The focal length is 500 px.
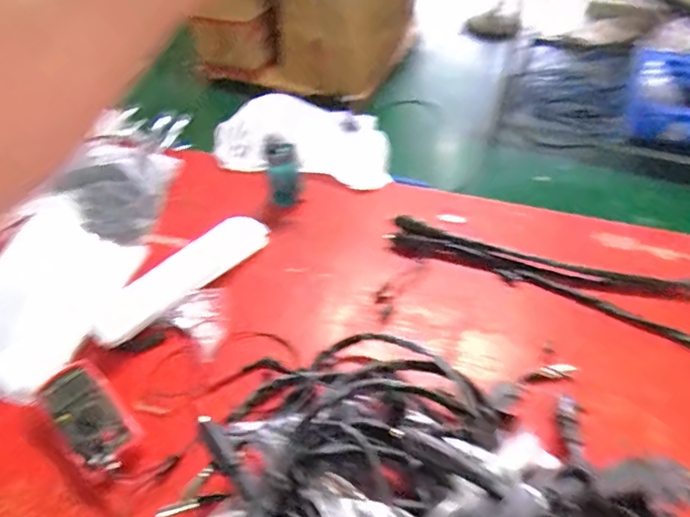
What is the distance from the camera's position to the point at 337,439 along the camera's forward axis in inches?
27.56

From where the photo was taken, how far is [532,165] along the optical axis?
2456 millimetres

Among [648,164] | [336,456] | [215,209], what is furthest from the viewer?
[648,164]

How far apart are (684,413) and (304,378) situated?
0.618 m

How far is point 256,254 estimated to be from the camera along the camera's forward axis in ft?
3.409

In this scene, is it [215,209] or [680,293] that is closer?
[680,293]

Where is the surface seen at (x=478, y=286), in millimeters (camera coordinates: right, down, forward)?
(263, 54, 990)

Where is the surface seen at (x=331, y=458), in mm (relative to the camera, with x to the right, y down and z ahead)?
(-19, 278, 699)

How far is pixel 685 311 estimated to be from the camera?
94.3 centimetres

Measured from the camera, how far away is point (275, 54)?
264.9 cm

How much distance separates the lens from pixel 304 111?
4.271 ft

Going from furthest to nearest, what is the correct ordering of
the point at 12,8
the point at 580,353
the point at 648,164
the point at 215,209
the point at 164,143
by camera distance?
1. the point at 648,164
2. the point at 164,143
3. the point at 215,209
4. the point at 580,353
5. the point at 12,8

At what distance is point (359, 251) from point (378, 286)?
95 mm

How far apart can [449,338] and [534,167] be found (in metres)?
1.815

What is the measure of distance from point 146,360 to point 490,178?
79.25 inches

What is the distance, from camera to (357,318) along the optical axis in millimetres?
951

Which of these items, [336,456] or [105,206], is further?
[105,206]

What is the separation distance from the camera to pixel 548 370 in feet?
2.830

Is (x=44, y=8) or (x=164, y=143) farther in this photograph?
(x=164, y=143)

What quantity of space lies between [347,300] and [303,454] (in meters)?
0.345

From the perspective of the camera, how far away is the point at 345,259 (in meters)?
1.042

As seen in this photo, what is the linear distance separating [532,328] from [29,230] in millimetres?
1002

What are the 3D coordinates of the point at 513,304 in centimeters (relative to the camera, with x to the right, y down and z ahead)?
(32.3, 8.9, 96.5)
